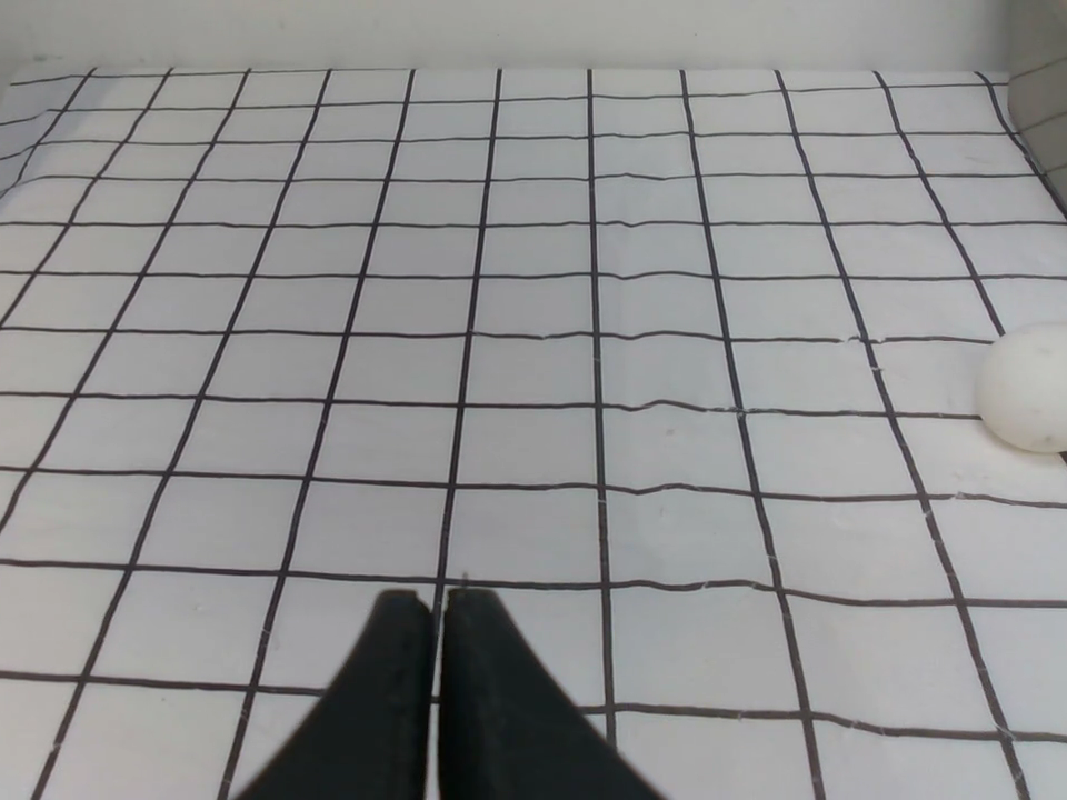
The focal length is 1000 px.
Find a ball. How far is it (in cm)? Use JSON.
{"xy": [1047, 388], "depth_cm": 29.3}
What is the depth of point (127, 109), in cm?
50.6
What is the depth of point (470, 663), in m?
0.095
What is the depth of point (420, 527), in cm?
29.4
